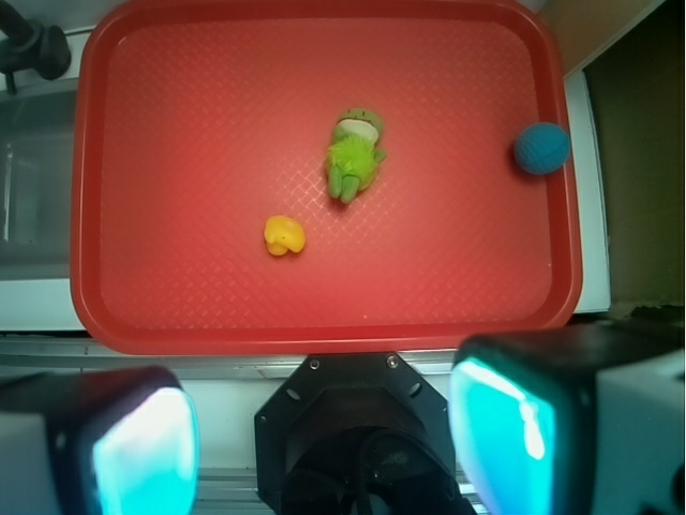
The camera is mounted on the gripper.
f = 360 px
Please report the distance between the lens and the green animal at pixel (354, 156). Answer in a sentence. From where the picture was taken, the green animal at pixel (354, 156) is about 10.0 in away.
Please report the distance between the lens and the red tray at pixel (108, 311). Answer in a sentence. From where the picture was taken, the red tray at pixel (108, 311) is about 10.9 in away.
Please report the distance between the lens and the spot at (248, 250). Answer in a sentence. From where the picture was taken, the spot at (248, 250) is about 11.2 in away.
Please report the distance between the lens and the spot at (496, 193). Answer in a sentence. From where the picture was taken, the spot at (496, 193) is about 11.5 in away.
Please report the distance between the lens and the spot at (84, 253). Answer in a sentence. From where the picture was taken, the spot at (84, 253) is about 10.6 in away.
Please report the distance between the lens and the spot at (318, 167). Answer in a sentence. From where the picture was taken, the spot at (318, 167) is about 11.4 in away.
